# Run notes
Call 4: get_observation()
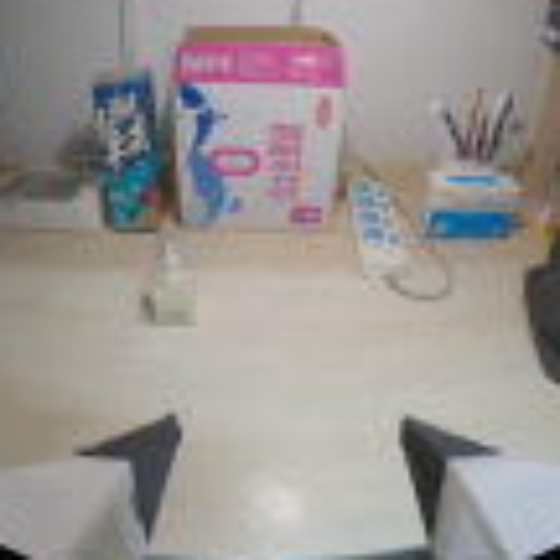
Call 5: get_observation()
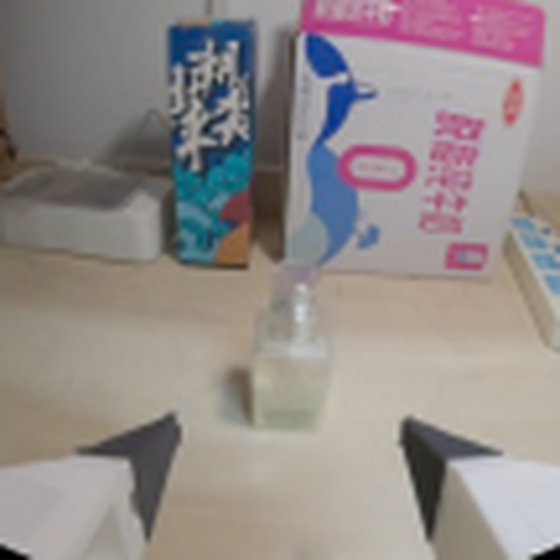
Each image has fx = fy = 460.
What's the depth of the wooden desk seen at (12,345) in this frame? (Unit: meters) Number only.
0.335

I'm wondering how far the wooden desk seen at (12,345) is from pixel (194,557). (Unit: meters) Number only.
0.235

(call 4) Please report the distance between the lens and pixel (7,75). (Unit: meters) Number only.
0.638

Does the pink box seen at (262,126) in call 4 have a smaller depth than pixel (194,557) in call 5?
no

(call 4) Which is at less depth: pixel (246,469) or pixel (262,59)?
pixel (246,469)

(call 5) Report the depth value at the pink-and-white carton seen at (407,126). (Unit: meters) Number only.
0.362

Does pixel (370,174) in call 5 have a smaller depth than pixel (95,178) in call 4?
yes

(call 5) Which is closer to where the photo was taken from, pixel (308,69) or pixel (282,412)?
pixel (282,412)

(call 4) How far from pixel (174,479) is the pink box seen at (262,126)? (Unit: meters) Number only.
0.432

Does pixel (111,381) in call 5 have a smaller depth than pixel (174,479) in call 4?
yes

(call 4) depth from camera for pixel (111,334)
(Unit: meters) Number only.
0.508

